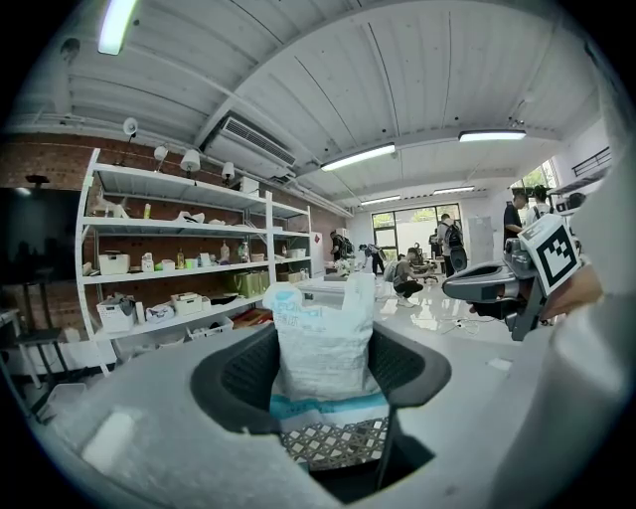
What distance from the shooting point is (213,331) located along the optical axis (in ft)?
3.564

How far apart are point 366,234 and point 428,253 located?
8.597 feet

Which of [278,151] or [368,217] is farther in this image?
[368,217]

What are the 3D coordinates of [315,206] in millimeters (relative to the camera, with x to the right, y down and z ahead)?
(-166, -1319, 4282)

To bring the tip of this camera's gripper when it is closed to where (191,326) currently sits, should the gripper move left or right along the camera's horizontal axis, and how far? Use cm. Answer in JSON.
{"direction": "left", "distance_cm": 132.7}

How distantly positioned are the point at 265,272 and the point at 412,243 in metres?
5.626

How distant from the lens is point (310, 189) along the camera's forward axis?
3992mm

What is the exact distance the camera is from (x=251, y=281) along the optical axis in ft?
5.547

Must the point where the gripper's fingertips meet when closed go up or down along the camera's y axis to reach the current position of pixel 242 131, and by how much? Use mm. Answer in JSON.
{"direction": "up", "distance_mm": 1540}

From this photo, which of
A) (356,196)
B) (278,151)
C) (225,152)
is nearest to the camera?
(225,152)

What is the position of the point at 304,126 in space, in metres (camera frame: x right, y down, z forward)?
(-0.238, -1.789, 1.786)

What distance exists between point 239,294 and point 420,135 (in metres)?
3.463

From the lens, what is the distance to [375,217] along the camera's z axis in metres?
5.873

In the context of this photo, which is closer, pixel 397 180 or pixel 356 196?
pixel 397 180

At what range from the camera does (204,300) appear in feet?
4.090

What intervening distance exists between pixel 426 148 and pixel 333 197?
288.7 centimetres

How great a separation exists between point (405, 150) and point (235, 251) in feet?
11.475

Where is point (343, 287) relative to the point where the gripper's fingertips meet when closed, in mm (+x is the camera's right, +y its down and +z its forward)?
(189, 272, 1197)

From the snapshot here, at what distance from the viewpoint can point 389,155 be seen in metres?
2.532

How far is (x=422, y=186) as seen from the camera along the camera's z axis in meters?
3.379

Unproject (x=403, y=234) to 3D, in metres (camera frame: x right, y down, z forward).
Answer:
(3.297, -0.687, 5.535)

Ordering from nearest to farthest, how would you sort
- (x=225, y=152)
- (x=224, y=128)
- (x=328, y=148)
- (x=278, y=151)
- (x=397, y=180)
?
1. (x=224, y=128)
2. (x=225, y=152)
3. (x=278, y=151)
4. (x=328, y=148)
5. (x=397, y=180)

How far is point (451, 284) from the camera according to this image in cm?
17.5

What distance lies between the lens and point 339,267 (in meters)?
1.863

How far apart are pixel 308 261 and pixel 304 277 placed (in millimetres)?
334

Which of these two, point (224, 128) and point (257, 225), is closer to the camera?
point (224, 128)

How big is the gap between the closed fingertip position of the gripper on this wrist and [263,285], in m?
1.945
